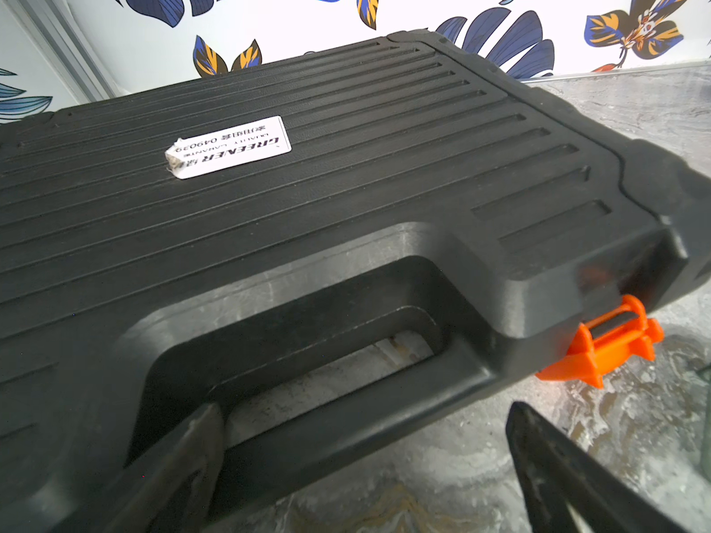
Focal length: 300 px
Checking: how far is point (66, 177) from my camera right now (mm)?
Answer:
161 millimetres
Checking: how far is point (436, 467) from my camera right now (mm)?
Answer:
134 millimetres
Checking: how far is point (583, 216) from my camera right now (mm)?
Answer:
110 millimetres
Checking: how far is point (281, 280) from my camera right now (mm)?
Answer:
109 millimetres
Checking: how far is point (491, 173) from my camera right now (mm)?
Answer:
130 millimetres
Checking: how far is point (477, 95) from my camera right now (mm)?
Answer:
177 millimetres
